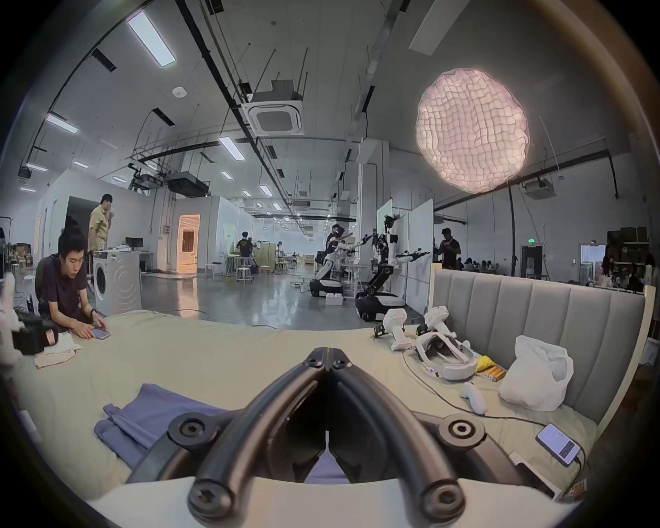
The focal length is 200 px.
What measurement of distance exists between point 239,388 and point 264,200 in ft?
26.078

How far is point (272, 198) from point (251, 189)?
3.141 feet

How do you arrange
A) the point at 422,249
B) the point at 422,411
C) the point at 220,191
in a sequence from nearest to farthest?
1. the point at 422,411
2. the point at 422,249
3. the point at 220,191

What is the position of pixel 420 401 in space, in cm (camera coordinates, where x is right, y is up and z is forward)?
(26.0, -39.4, 43.3)

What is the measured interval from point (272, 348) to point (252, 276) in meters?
5.818

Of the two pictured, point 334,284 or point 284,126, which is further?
point 334,284

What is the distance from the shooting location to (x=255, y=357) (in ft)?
2.175

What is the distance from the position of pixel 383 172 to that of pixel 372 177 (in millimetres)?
465

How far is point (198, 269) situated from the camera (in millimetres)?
5960

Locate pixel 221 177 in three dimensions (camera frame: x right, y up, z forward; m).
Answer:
(-4.326, 3.455, 6.536)

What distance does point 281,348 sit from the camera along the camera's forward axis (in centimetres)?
77.3

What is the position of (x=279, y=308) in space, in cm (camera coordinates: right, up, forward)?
(-85.6, -73.9, 317.8)

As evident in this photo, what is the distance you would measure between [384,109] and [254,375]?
19.843ft

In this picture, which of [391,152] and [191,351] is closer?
[191,351]

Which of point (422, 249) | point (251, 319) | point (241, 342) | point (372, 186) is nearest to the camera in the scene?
point (241, 342)

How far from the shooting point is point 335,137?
5.625 m

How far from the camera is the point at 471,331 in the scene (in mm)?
703

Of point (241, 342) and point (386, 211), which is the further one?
point (386, 211)

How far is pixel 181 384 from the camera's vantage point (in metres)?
0.397

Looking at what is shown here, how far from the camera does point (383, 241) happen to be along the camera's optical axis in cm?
268.8

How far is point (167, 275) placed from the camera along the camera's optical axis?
4.959 meters

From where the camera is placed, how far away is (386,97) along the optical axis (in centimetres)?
363.2

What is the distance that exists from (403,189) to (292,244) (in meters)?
4.765
